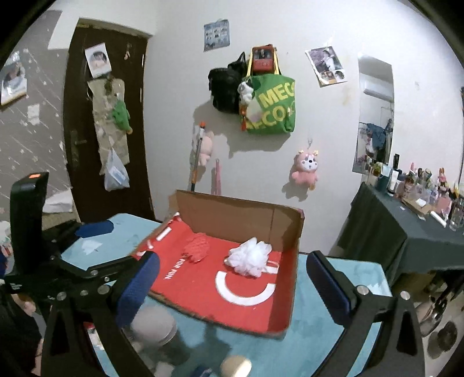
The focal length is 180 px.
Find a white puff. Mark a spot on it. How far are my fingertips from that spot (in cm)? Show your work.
Where the fingertips would meet: at (234, 250), depth ≈ 12.9 cm
White puff: at (250, 257), depth ≈ 36.9 cm
Ahead = object depth - fingertip depth = 36.9 - 12.9 = 24.0 cm
Right of the fingertips ≈ 3.9 cm
Down from the fingertips ≈ 8.3 cm
Straight-line distance = √(ahead² + right² + down²) = √(24.0² + 3.9² + 8.3²) = 25.7 cm
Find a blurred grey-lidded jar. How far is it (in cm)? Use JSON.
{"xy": [153, 325], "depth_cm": 15.8}
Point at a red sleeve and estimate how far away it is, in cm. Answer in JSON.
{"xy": [197, 246], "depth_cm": 41.1}
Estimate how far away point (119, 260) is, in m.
0.134
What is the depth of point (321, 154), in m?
1.035
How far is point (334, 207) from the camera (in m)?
1.142
